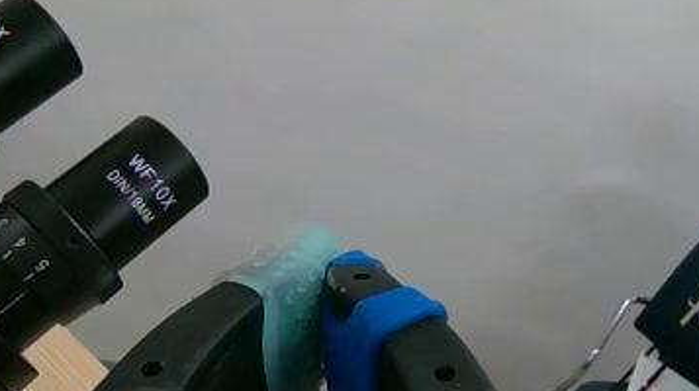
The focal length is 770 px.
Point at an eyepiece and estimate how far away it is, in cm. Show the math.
Position in the image: (102, 206)
Edge pixels: (35, 184), (120, 268)
Size in pixels = √((120 - 35)² + (268 - 184)²) = 120 px
True size ≈ 2.8 cm
Distance from the camera = focal length · true size / size in pixels = 770 · 2.8 / 120 = 18.0 cm
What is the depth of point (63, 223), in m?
0.181
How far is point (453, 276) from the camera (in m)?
1.420
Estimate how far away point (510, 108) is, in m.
1.205
